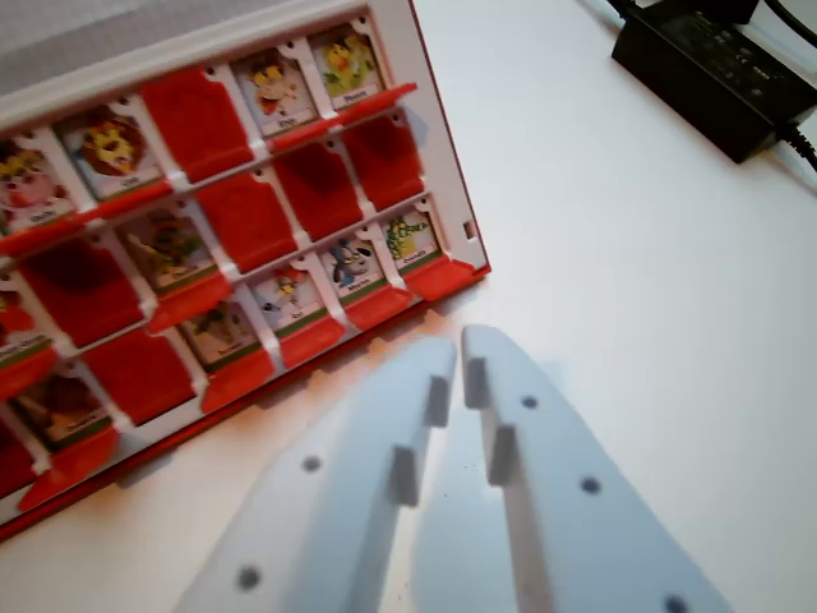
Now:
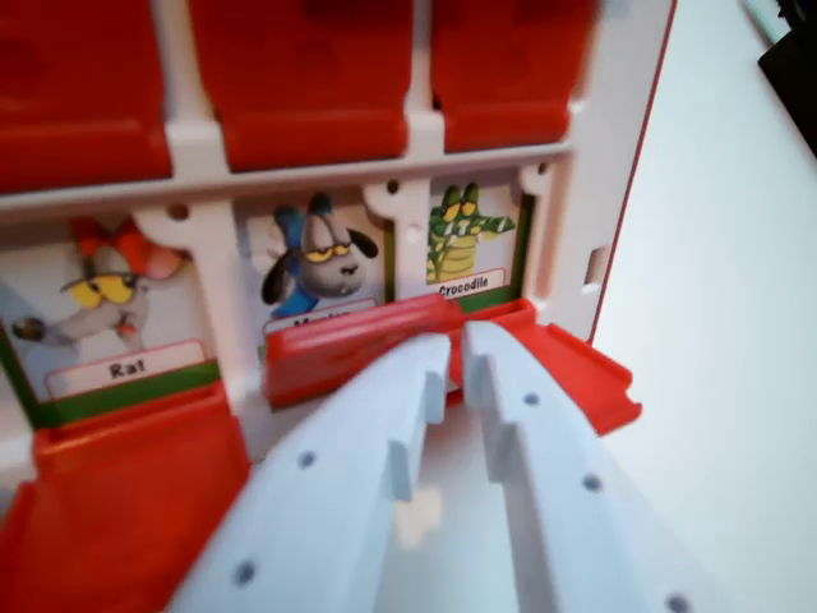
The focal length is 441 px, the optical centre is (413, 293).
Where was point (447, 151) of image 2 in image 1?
[378, 211]
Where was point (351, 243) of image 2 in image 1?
[359, 253]
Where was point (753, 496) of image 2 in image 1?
[611, 320]
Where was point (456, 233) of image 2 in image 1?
[401, 236]
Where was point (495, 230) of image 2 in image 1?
[419, 229]
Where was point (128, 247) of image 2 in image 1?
[289, 273]
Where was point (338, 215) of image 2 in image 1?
[351, 244]
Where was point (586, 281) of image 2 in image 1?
[468, 237]
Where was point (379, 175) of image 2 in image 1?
[358, 227]
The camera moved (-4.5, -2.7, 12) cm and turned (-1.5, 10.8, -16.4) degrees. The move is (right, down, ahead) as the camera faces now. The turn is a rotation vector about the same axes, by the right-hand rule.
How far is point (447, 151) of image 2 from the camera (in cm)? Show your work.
Same point in image 1: (378, 211)
Lens distortion: small
With the camera's turn undone = (378, 211) rotated by (1.5, -10.8, 16.4) degrees = (320, 178)
Disparity in x = 320 - 447 = -127 px
Pixels from centre = 320 - 413 = -93 px
Depth = (focal length * move right - pixels from centre * move ahead) / disparity = (441 * (-4.5) - (-93) * 12) / (-127) = (-1984.5 - (-1116)) / (-127) = -868.5 / (-127) = 6.8 cm
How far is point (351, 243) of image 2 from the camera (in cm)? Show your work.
Same point in image 1: (359, 253)
Lens distortion: small
With the camera's turn undone = (359, 253) rotated by (1.5, -10.8, 16.4) degrees = (289, 213)
Disparity in x = 289 - 351 = -62 px
Pixels from centre = 289 - 413 = -124 px
Depth = (focal length * move right - pixels from centre * move ahead) / disparity = (441 * (-4.5) - (-124) * 12) / (-62) = (-1984.5 - (-1488)) / (-62) = -496.5 / (-62) = 8.0 cm
